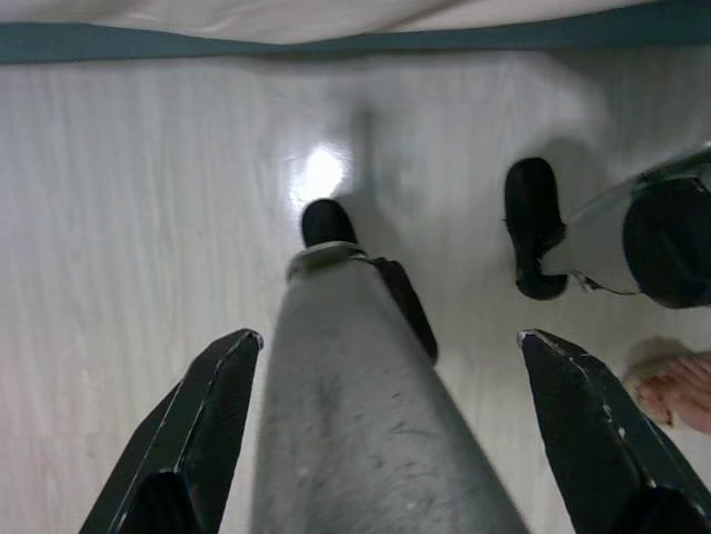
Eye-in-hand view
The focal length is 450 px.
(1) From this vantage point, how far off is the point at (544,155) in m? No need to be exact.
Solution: Approx. 0.60m
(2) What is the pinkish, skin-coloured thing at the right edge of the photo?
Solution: It looks like part of a person's bare foot, with the toes showing.
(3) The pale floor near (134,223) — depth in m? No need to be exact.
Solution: Approx. 0.62m
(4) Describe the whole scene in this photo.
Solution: The camera looks down past two black gripper jaws at a pale floor with a wood-like grain. A scuffed grey piece with a black end sits between the jaws, and a similar grey and black piece is at the right, near part of a bare foot. Along the top edge is some pale material with a blue-green border.
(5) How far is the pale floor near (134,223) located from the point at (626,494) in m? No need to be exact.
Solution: Approx. 0.66m
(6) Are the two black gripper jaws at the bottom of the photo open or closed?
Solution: The two black jaws are open, with a wide gap between them.
